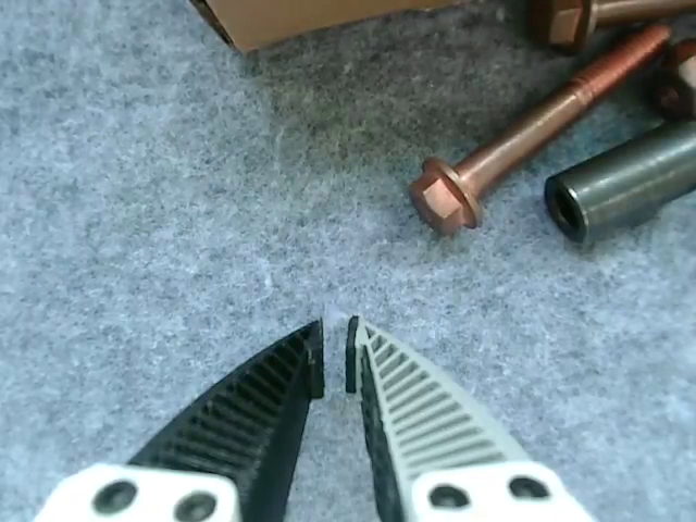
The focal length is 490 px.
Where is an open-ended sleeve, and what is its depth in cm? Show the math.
Position in the image: (625, 179)
Opposite edges: (613, 149), (647, 219)
Span in pixels = √((647 − 613)² + (219 − 149)²) = 78 px
Real span ≈ 1.8 cm
Distance = focal length × real span / span in pixels = 490 × 1.8 / 78 = 11.3 cm
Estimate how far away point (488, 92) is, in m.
0.126
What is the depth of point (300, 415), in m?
0.110
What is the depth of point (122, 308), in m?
0.132
